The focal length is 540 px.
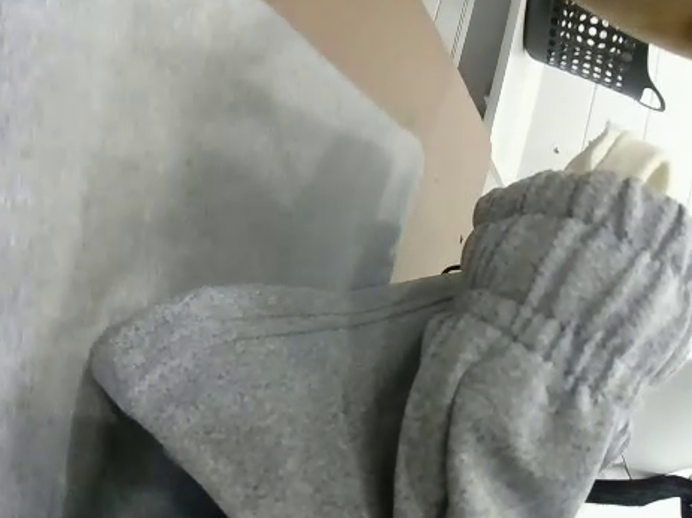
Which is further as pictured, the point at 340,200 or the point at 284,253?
the point at 340,200

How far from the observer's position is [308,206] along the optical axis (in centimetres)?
24.5

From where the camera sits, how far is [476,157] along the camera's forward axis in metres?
0.61

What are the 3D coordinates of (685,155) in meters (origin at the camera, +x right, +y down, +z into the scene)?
(1.032, -0.333, 1.409)

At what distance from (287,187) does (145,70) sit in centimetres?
9.6

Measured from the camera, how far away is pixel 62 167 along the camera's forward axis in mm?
115

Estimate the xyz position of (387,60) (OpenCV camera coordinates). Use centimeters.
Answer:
(2.3, -11.1, 28.7)

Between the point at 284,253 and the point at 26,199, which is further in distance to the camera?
the point at 284,253

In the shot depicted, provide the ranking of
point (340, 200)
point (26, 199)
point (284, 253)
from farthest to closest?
1. point (340, 200)
2. point (284, 253)
3. point (26, 199)

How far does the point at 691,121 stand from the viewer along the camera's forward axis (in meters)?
1.39

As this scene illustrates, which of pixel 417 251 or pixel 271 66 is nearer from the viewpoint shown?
pixel 271 66

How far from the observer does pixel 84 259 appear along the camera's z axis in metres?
0.13

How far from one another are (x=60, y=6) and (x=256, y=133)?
0.10 m

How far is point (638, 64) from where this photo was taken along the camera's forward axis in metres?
0.71

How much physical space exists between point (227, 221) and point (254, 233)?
2.0 cm

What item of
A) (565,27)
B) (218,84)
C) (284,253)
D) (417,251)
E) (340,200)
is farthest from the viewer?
(565,27)

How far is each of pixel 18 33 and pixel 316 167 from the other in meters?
0.16

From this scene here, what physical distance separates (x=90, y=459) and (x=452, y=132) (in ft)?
1.33

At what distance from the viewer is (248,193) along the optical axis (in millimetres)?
196

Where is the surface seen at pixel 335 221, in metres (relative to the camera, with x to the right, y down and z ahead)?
(-0.005, -0.019, 0.278)

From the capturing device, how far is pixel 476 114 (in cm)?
54.9

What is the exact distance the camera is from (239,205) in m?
0.19

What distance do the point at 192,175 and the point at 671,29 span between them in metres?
0.32
